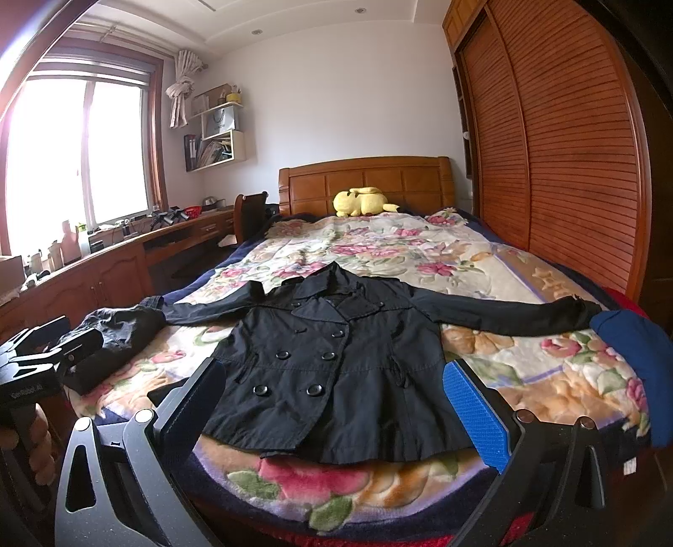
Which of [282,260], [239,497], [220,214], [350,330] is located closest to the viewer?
[239,497]

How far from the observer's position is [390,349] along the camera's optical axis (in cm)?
47.2

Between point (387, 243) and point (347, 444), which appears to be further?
point (387, 243)

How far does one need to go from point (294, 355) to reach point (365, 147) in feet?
6.542

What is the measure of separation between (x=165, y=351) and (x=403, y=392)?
553 millimetres

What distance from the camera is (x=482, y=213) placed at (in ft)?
5.150

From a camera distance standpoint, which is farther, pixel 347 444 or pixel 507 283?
pixel 507 283

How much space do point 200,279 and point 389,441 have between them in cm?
105.5

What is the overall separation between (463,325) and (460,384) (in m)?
0.481

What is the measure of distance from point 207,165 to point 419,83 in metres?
2.023

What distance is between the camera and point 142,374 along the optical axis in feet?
1.385

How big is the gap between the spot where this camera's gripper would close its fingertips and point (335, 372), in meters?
0.307

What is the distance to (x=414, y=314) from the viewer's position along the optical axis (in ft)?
1.909

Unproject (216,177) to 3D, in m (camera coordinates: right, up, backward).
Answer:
(-1.191, 1.074, -2.231)

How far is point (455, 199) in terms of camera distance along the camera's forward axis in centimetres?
193.9

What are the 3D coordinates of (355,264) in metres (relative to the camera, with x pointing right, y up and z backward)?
(0.075, 0.086, -1.015)

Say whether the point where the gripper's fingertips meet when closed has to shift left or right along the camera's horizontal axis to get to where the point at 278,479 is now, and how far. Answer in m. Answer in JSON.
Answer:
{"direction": "left", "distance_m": 0.067}

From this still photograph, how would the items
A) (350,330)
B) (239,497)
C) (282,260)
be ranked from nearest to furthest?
(239,497), (350,330), (282,260)

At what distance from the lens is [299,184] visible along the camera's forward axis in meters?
2.080

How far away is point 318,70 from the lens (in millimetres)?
1726

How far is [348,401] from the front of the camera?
1.128 ft

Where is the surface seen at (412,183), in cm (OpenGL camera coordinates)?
(61.4, 82.6, -192.1)

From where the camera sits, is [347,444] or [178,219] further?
[178,219]

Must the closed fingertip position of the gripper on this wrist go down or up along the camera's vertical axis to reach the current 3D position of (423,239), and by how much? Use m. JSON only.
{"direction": "up", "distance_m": 0.264}

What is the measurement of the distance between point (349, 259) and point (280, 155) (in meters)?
1.558

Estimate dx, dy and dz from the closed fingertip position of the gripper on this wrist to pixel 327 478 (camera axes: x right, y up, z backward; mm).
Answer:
(-11, -174, -100)

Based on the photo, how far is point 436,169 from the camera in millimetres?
1868
